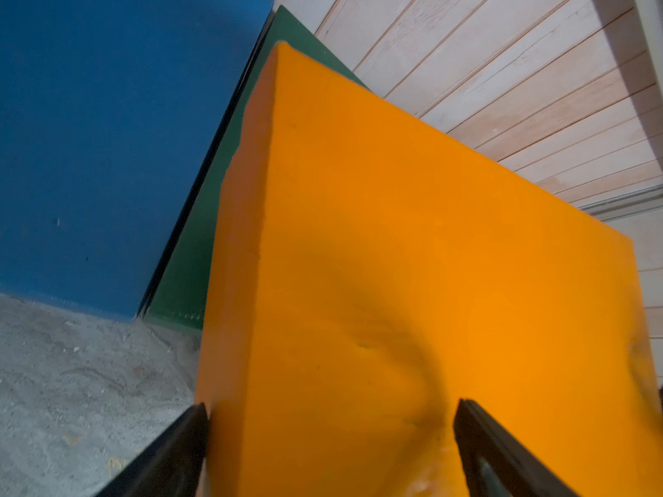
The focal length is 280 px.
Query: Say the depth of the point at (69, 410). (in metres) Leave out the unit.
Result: 0.233
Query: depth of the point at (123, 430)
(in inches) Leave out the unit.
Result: 9.8
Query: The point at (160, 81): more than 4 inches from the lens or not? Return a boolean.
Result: true
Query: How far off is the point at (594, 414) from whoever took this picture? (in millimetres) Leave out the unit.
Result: 142
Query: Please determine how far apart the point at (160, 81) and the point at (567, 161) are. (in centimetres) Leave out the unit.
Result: 69.8
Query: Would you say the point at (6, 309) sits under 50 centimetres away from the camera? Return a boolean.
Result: true
